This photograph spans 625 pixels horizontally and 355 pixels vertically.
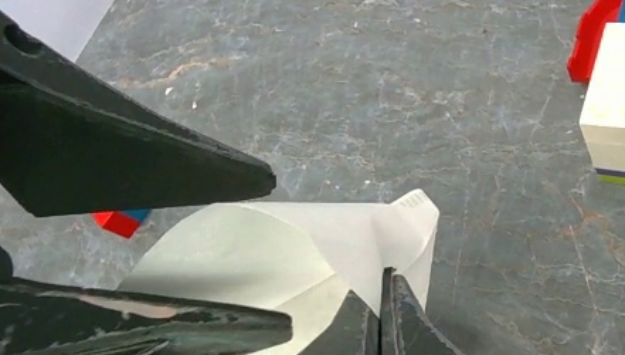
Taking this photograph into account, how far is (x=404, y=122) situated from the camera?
0.47 metres

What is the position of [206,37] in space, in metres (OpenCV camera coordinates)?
(-0.105, -0.140, 0.649)

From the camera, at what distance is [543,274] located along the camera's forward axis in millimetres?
365

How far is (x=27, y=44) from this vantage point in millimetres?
159

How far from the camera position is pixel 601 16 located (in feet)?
1.27

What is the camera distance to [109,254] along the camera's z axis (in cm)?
58.8

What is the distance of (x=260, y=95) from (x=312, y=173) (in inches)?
4.37

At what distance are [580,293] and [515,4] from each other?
9.05 inches

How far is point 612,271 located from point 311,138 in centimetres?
26.3

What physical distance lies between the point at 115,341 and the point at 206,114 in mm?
470

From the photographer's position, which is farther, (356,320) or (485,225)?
(485,225)

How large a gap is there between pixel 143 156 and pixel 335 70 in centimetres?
37.0

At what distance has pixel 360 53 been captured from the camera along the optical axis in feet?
1.72

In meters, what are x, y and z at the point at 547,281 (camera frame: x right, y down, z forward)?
(0.146, 0.064, 0.361)

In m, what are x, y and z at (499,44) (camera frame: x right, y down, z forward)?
(0.141, -0.099, 0.452)

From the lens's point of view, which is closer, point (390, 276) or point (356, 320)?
point (356, 320)

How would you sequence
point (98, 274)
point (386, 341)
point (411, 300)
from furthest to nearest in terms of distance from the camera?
point (98, 274) → point (411, 300) → point (386, 341)

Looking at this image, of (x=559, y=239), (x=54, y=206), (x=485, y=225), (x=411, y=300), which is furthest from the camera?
(x=485, y=225)

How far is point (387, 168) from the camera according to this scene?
0.46m

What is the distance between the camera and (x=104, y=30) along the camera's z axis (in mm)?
756

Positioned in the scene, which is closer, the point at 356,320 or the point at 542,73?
the point at 356,320

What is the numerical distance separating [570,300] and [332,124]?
0.24 m

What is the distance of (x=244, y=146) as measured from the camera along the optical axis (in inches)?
21.78
